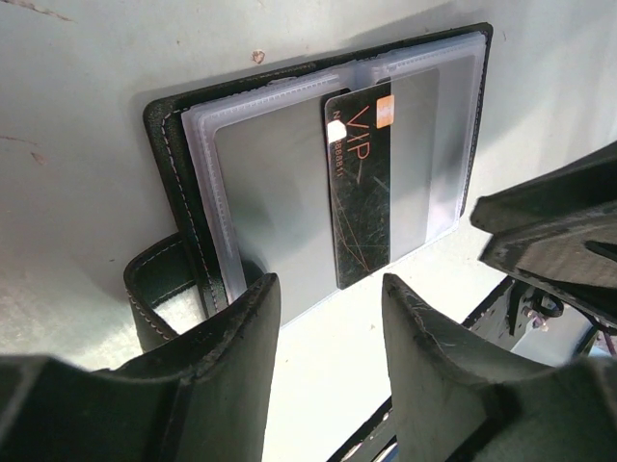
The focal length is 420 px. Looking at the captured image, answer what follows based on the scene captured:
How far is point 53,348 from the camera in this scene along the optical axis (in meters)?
0.124

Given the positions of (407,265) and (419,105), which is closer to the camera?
(419,105)

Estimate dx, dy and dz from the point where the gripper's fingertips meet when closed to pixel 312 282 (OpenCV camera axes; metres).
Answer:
(-0.006, 0.003, 0.022)

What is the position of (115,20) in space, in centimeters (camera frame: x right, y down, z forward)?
(-4.6, -5.0, 10.0)

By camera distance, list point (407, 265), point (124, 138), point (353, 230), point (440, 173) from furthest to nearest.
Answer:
point (407, 265) > point (440, 173) > point (353, 230) > point (124, 138)

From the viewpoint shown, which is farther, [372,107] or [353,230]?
[353,230]

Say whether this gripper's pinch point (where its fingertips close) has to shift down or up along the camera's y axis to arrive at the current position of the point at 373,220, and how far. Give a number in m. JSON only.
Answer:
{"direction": "up", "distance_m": 0.023}

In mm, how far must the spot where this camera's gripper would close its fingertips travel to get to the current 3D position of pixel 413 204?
64

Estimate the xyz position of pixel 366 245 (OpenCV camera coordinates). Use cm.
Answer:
(2.6, 0.7, 18.0)

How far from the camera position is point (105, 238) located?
0.394ft

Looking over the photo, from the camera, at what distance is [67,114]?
102 mm

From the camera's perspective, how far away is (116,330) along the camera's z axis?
0.134 m

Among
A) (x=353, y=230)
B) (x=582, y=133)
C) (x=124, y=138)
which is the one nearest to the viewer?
(x=124, y=138)

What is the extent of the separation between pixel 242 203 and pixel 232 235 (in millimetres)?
11

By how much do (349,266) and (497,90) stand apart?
0.132 metres

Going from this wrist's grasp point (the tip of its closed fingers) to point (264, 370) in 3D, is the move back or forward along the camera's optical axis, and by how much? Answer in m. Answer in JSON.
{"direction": "back", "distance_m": 0.037}

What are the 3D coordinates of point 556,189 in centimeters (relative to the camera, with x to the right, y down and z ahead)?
(11.0, -1.9, 17.5)

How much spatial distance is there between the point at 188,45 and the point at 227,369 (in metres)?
0.085

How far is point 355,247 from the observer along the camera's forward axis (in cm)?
17.6

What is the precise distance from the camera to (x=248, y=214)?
0.136 m

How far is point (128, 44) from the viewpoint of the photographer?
10.4 centimetres

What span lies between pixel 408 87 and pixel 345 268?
7.8cm

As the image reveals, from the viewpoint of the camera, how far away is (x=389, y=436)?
1.040 feet

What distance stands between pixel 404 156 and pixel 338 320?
91 mm

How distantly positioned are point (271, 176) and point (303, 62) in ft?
0.130

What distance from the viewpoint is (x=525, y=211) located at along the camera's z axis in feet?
0.595

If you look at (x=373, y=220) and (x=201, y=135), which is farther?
(x=373, y=220)
